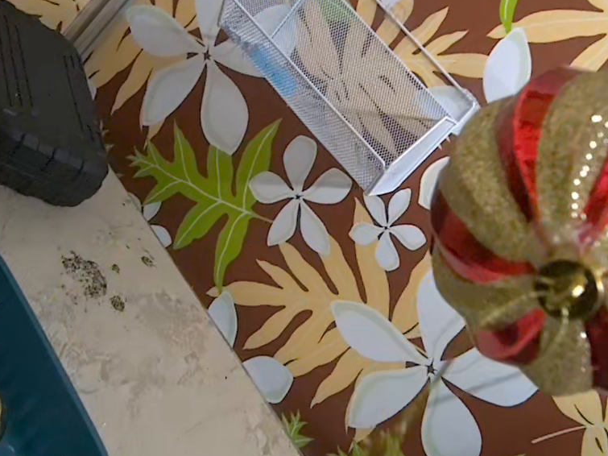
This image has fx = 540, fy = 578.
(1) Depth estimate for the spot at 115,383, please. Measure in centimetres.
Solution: 53.0
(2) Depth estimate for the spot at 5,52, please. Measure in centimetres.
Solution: 59.2
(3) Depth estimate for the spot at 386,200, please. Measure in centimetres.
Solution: 69.8
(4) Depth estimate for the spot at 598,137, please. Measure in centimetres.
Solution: 10.5
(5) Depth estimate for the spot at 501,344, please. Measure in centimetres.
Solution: 11.7
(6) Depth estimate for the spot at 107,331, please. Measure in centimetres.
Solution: 56.5
